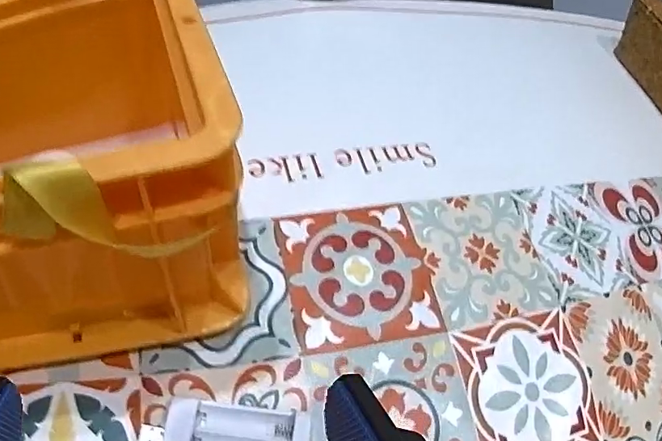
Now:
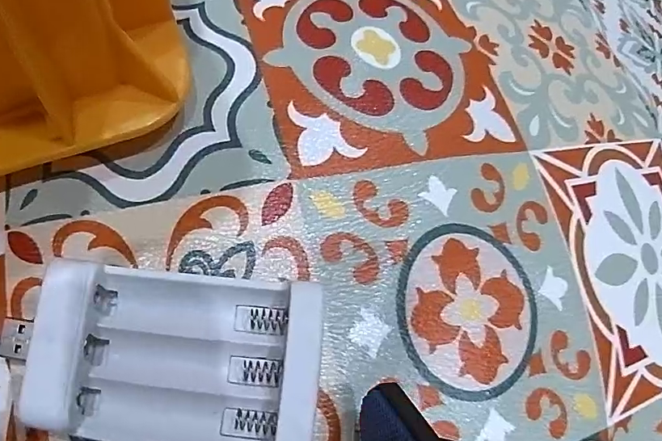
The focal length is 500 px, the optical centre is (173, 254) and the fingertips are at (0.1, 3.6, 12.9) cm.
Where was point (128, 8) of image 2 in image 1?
[218, 255]
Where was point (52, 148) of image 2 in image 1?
[172, 334]
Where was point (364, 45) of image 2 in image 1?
[350, 269]
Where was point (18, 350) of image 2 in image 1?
out of view
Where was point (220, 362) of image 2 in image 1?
out of view
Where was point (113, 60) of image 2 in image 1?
[209, 288]
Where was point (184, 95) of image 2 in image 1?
[245, 309]
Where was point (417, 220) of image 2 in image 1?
[369, 378]
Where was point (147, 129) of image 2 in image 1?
[225, 328]
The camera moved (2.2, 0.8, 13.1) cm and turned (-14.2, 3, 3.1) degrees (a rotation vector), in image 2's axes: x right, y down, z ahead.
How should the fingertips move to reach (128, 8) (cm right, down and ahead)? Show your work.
Match in image 1: (218, 255)
Lens distortion: too large to triangulate
Depth ≈ 14.2 cm
Right of the camera ≈ -1.4 cm
Down from the camera ≈ -7.7 cm
From the fingertips = (right, down, depth) - fingertips = (-1.4, -7.7, 14.2) - (0.1, 3.6, 12.9) = (-1.5, -11.3, 1.3) cm
Between the fingers? no
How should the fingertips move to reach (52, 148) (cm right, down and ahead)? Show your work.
Match in image 1: (172, 334)
Lens distortion: small
Corrected for the turn = (172, 334) rotated by (14.2, -3, -3.1) degrees = (147, 210)
Disparity in x = 147 - 52 = 95 px
Pixels from centre = 147 - 173 = -26 px
Depth = (focal length × move right - pixels from centre × move ahead) / disparity = (500 × 2.2 - (-26) × 13.1) / 95 = (1100 - (-340.6)) / 95 = 1440.6 / 95 = 15.2 cm
Right of the camera ≈ -3.8 cm
Down from the camera ≈ -3.4 cm
From the fingertips = (right, down, depth) - fingertips = (-3.8, -3.4, 15.2) - (0.1, 3.6, 12.9) = (-3.9, -7.0, 2.3) cm
Between the fingers? no
